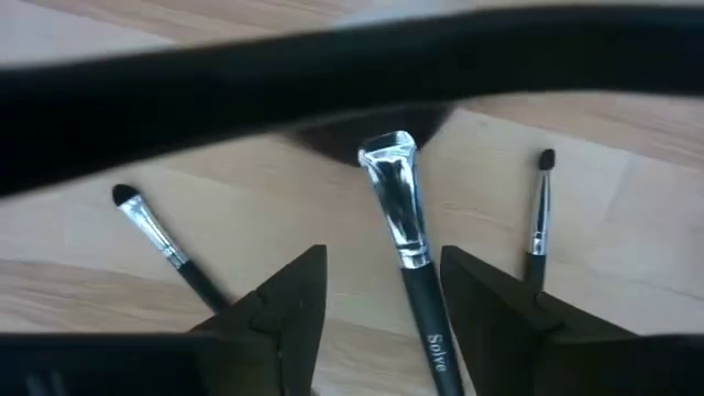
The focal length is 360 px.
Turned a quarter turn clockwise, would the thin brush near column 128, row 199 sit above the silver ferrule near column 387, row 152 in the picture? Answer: Yes
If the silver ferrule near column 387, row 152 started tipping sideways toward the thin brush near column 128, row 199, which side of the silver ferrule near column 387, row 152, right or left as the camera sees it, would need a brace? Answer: Left
